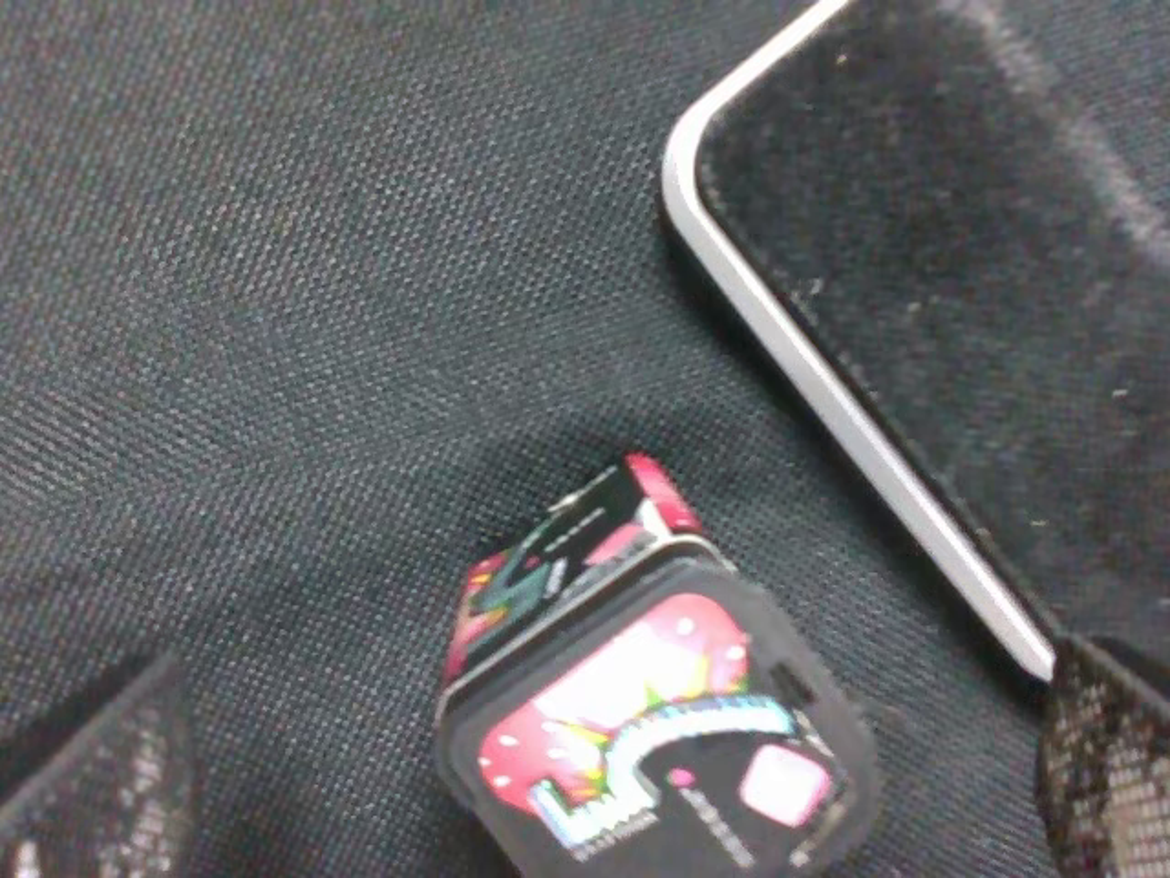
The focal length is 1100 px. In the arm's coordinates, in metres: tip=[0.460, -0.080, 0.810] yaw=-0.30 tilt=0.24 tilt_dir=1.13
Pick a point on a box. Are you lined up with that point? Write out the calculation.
Box: pixel (649, 723)
Going straight down, the gripper lands at: (619, 707)
Error right in the image: about 0.004 m
Error up in the image: about -0.002 m
Image right, in the arm's axes = (cos(yaw), sin(yaw)) = (cos(-0.30), sin(-0.30)) = (0.955, -0.296)
Image up, in the arm's axes = (-sin(yaw), cos(yaw)) = (0.296, 0.955)
Move = error right * image right + error up * image up = 0.004 * (0.955, -0.296) + (-0.002) * (0.296, 0.955) = (0.003, -0.003) m
Goal = tip + move = (0.460, -0.080) + (0.003, -0.003) = (0.463, -0.083) m
Distance to move = sqrt(0.003^2 + (-0.003)^2) = 0.004 m
Lined up (within 0.02 m)? 0.004 < 0.02, so yes
